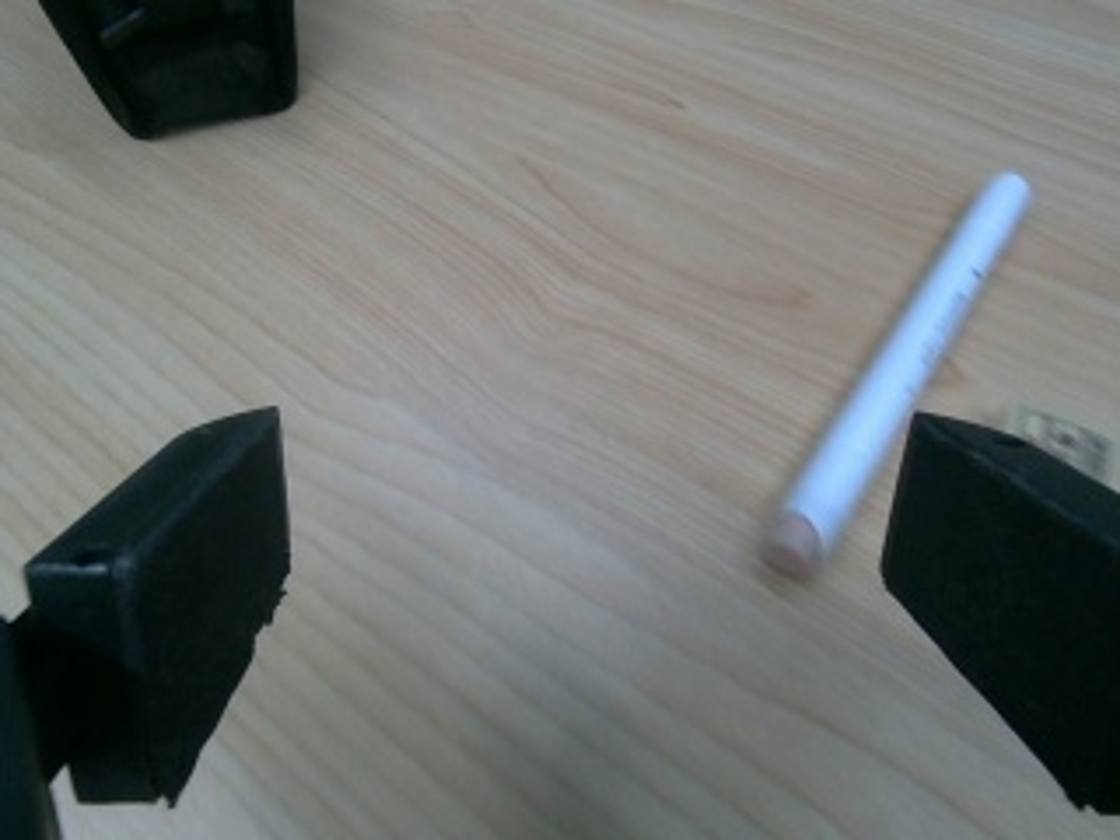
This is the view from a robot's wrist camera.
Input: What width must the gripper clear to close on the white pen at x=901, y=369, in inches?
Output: It's about 0.5in across.
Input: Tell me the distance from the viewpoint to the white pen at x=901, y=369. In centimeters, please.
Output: Close to 17.3cm.
